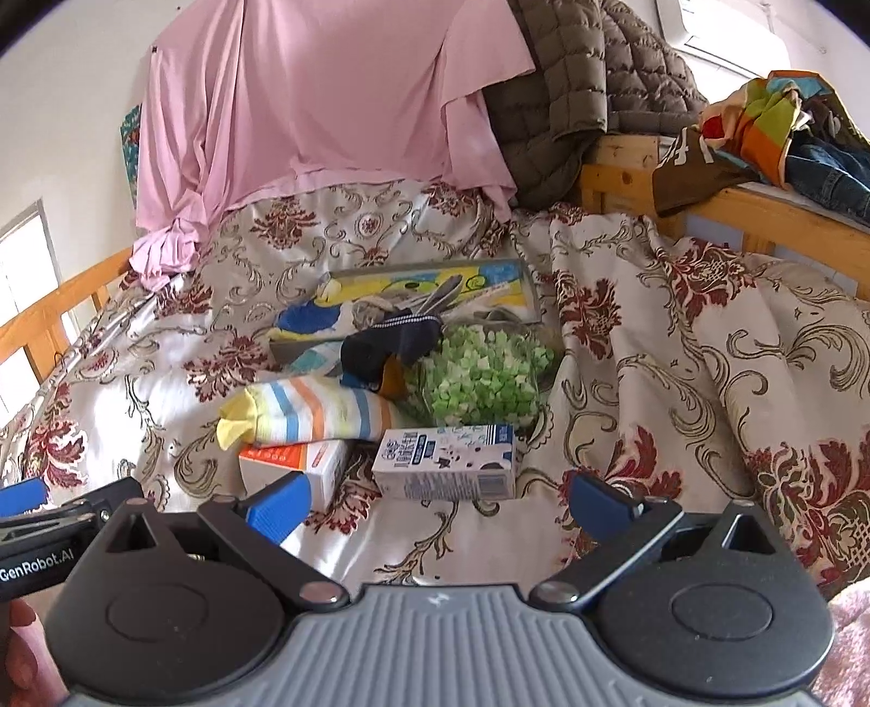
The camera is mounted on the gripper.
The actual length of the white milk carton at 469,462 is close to 114 millimeters.
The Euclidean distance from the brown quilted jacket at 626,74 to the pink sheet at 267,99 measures 982 millimeters.
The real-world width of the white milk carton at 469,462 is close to 61 millimeters.
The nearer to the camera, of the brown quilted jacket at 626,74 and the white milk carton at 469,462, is the white milk carton.
